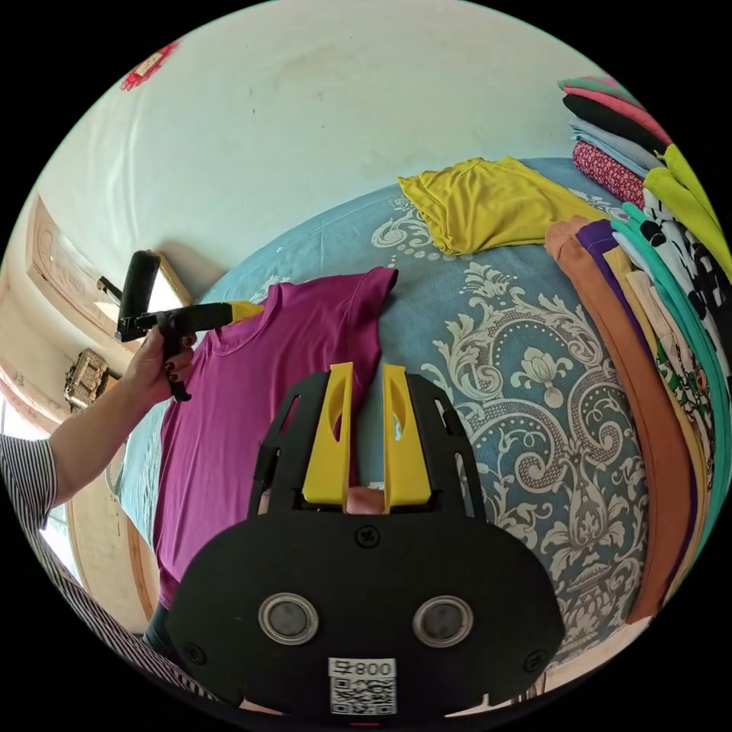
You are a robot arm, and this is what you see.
**what is distance of point <544, 477> to the camera**
11.3 cm

**what is distance of point <220, 393> to the camera**
32.2 cm

**what is distance of point <433, 259> to the camera**
25.8 cm

**what is distance of point <320, 429> to the camera**
7.9 cm

**what is distance of point <381, 346> to the camera**
22.7 cm

**what is distance of point <493, 255> to the camera**
22.2 cm

